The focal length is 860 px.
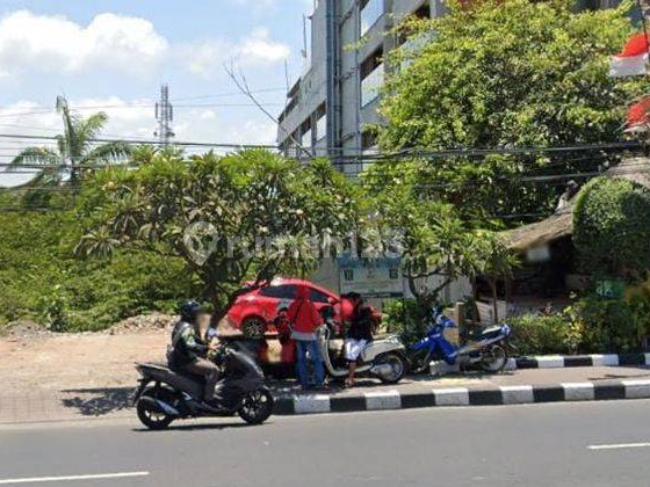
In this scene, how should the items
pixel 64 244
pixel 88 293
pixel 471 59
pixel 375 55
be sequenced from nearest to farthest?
pixel 64 244
pixel 471 59
pixel 88 293
pixel 375 55

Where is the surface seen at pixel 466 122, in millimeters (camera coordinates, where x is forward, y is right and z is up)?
(20668, 3364, 2897)

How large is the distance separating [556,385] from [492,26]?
458 inches

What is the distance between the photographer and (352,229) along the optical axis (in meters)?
12.2

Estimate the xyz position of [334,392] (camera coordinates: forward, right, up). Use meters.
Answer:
(12.14, 0.14, -2.10)

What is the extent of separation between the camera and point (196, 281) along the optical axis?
45.2 ft

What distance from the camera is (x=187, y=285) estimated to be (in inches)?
557

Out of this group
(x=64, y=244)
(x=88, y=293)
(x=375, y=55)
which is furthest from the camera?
(x=375, y=55)

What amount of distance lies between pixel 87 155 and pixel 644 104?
2339 centimetres

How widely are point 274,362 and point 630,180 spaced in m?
6.97

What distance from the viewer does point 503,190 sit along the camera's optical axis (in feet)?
67.6

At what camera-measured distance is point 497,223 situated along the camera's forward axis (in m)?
15.5

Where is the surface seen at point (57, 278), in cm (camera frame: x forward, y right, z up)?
(2770, -871, -115)

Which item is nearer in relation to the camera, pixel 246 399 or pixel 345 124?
pixel 246 399

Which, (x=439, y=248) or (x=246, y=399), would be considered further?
(x=439, y=248)

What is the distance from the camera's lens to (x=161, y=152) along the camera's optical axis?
12.0 metres

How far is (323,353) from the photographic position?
12.4m

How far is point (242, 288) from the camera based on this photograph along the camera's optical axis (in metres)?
13.0

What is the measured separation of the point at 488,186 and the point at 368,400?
978 cm

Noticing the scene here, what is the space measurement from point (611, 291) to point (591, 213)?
1.60 m

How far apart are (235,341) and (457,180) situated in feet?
30.4

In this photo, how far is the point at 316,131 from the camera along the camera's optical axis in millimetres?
49077

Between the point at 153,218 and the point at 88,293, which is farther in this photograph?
the point at 88,293
